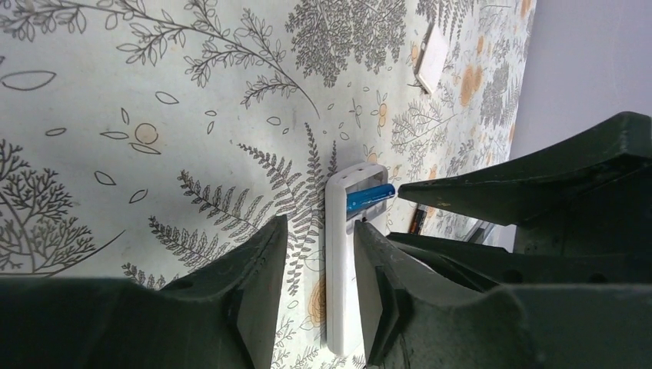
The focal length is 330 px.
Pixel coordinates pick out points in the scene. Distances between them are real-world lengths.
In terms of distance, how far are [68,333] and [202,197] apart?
10.6cm

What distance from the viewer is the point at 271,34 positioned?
5.64 inches

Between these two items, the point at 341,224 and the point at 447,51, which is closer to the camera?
the point at 341,224

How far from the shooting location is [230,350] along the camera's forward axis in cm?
6.2

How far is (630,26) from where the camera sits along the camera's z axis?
21.82 inches

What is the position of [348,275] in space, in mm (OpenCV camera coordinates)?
(13, 55, 206)

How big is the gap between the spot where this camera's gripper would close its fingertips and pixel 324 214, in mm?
54

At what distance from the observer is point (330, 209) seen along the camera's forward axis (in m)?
0.195

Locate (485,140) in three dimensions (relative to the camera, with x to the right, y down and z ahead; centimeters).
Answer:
(24.2, -7.3, 50.3)

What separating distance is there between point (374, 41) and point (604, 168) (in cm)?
14.1

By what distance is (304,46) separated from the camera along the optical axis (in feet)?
0.526

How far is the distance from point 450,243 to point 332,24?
0.131 m

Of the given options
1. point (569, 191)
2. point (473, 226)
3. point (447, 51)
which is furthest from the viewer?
point (473, 226)

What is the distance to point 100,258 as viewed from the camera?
0.107 m

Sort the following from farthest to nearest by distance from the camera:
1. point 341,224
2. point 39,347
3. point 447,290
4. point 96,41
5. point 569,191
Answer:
point 341,224
point 569,191
point 96,41
point 447,290
point 39,347

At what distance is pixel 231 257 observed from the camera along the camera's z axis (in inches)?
3.75

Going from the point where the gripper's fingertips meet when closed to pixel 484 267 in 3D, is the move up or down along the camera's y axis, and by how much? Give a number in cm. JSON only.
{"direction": "down", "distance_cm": 1.9}

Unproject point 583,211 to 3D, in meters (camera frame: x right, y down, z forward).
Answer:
(0.120, 0.011, 0.153)

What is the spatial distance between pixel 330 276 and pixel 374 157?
0.291 ft

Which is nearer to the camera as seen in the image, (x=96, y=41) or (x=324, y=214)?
(x=96, y=41)

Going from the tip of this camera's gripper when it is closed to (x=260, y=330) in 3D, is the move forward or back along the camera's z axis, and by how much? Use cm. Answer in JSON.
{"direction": "back", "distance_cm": 6.3}

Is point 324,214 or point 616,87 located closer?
point 324,214

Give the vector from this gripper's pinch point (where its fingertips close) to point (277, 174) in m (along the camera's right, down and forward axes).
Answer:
(-0.022, -0.025, 0.015)

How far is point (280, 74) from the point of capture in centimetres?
15.2

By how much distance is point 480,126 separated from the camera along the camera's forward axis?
1.503ft

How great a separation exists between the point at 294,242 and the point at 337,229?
0.027 metres

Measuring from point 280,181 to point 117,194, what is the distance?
0.245 feet
